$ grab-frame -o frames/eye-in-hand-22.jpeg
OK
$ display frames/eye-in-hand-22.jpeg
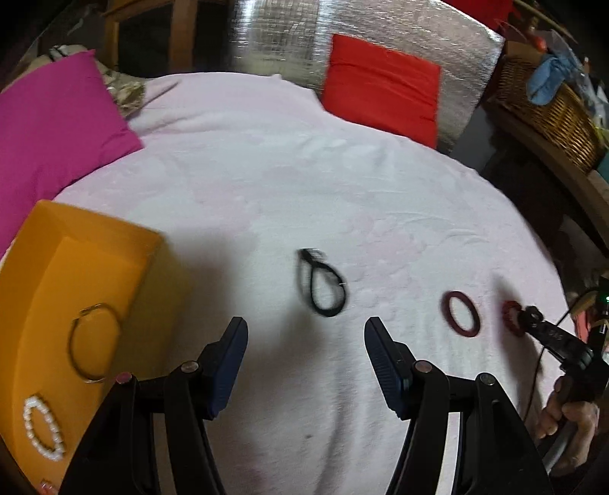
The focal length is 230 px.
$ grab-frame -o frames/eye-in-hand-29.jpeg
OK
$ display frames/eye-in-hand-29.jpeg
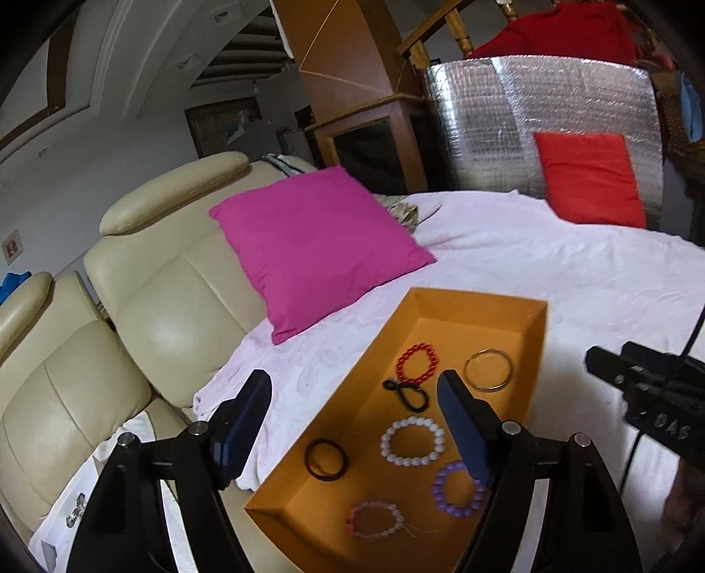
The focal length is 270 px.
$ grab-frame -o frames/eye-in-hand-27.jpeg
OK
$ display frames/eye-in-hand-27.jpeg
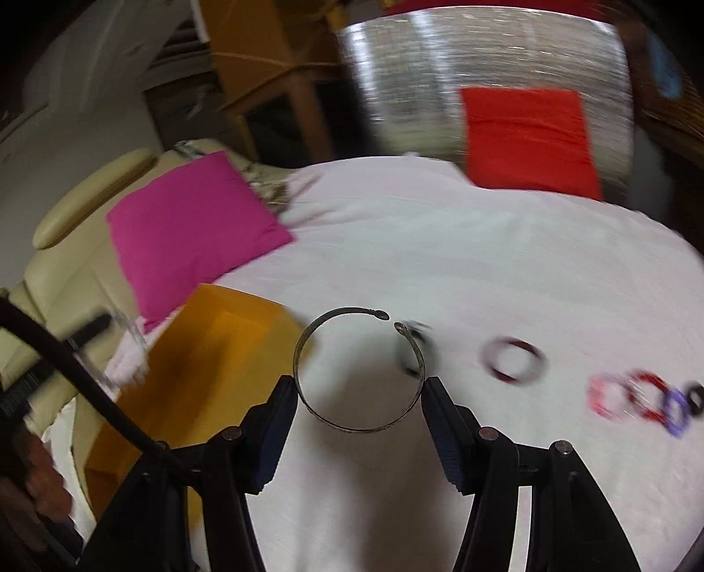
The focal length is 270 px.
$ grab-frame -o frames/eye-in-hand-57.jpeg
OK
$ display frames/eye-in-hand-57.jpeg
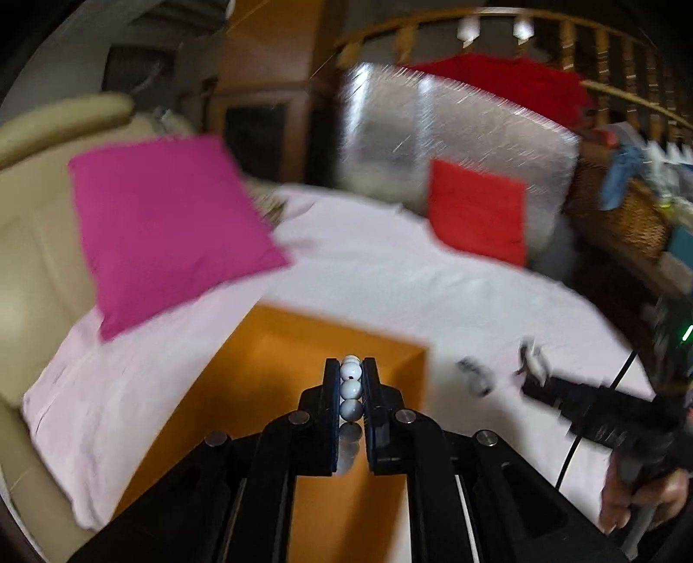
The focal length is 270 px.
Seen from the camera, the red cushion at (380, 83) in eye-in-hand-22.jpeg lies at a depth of 0.54 meters.
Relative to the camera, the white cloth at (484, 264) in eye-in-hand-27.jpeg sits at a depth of 0.32 meters.
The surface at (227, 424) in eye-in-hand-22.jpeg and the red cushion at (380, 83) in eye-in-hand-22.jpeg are 0.83 meters apart.
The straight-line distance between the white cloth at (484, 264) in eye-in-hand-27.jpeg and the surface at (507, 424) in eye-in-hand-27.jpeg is 0.21 meters.
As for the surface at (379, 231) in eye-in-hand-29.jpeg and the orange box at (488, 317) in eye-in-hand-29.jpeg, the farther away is the surface at (379, 231) in eye-in-hand-29.jpeg.
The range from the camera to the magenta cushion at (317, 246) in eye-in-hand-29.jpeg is 0.52 meters.
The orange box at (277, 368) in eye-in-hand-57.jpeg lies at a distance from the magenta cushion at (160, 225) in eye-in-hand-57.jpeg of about 0.29 meters.
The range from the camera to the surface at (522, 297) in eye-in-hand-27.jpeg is 0.26 meters.
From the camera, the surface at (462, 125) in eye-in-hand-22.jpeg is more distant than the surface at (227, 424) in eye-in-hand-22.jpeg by 0.56 meters.
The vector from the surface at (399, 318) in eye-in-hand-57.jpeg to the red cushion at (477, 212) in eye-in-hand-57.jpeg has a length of 0.64 meters.
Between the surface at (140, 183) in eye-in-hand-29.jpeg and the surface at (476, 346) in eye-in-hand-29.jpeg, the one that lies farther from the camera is the surface at (140, 183) in eye-in-hand-29.jpeg.
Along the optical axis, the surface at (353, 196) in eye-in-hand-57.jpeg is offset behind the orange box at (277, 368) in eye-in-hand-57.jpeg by 0.77 meters.
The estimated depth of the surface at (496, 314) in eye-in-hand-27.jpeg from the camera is 0.26 meters.
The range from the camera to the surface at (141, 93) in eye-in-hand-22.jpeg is 0.30 meters.
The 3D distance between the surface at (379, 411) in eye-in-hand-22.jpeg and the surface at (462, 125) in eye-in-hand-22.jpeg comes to 1.05 meters.
